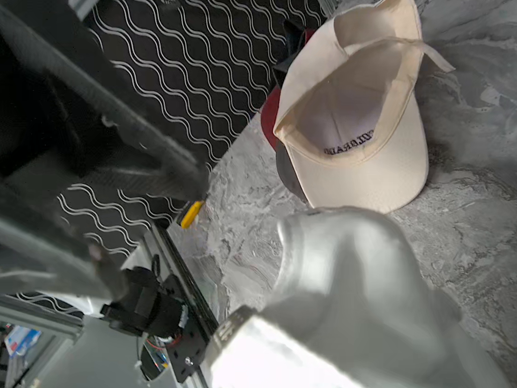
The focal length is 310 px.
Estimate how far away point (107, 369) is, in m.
0.61
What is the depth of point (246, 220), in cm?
59.8
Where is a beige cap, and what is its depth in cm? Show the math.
Position in the image: (349, 128)
Endpoints: (285, 80), (419, 112)
Apparent span = sqrt((419 - 285)**2 + (112 - 80)**2) = 138 px
Real span ~ 18.2 cm
Depth = focal length * real span / apparent span = 310 * 18.2 / 138 = 40.9 cm
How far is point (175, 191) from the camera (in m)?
0.10
